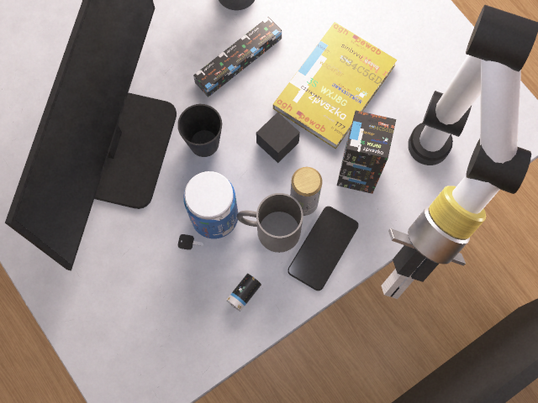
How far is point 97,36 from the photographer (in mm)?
1182

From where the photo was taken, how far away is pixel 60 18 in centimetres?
155.0

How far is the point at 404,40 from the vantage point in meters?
1.533

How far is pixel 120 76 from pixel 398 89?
0.534 meters

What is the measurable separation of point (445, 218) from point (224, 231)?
0.466 metres

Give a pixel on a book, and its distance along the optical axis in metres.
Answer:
[334,84], 1.482 metres

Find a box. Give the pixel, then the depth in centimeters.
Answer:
(238,56), 148.4 centimeters

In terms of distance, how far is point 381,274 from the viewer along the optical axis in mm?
2293

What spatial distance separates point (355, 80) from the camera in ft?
4.869

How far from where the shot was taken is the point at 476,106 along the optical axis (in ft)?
4.900

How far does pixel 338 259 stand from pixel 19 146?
0.642m

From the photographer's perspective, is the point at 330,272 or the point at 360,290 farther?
the point at 360,290

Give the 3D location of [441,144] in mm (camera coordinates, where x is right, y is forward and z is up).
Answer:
(314, 1403, 103)

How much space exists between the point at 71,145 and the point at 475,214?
23.80 inches

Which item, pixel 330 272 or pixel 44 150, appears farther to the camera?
pixel 330 272

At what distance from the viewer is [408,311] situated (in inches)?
89.03

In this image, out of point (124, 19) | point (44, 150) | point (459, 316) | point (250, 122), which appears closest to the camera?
point (44, 150)

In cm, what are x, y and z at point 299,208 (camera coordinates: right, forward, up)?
(5.3, 132.4, -1.2)

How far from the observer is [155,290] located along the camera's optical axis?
1.396 m
